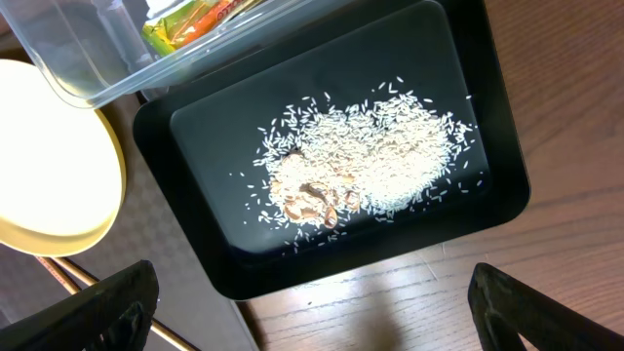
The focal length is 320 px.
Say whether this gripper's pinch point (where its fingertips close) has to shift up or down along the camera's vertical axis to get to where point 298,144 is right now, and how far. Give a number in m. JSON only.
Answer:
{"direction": "up", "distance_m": 0.060}

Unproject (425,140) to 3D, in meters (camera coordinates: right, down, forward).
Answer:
(0.097, -0.028, 0.264)

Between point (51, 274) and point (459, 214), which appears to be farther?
point (51, 274)

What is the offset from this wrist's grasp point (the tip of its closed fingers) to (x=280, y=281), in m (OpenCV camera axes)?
(-0.027, 0.066, 0.203)

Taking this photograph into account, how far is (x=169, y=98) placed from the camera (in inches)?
10.51

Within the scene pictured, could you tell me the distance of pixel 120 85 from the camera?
0.177 metres

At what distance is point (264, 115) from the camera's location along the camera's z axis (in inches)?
10.74

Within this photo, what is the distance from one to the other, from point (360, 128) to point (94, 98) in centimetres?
18.8

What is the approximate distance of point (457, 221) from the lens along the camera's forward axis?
269mm

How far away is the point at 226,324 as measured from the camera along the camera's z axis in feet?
1.111

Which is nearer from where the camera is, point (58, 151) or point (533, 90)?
point (533, 90)

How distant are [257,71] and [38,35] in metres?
0.140

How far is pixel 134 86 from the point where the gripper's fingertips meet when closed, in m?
0.155

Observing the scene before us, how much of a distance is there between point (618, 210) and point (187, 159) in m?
0.380

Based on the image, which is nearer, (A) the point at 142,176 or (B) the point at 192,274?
(A) the point at 142,176

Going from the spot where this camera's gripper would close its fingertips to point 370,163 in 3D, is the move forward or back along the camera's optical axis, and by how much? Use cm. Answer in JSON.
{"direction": "forward", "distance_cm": 17.8}

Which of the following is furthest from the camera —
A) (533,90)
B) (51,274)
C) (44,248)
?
(51,274)

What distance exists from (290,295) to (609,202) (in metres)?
0.299

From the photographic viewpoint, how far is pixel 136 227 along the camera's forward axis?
31.6 centimetres

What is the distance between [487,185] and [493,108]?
2.82 inches

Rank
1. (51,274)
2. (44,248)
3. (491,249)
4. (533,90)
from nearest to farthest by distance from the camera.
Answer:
(533,90) → (491,249) → (44,248) → (51,274)

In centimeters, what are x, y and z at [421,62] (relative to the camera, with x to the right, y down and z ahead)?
(8.9, -8.8, 24.8)

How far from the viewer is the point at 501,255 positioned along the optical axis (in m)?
0.290

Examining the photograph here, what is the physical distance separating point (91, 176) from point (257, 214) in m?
0.167

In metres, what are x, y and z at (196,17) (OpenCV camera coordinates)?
(-0.085, -0.118, 0.237)

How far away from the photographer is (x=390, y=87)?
0.256 metres

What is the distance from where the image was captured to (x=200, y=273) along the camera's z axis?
1.063ft
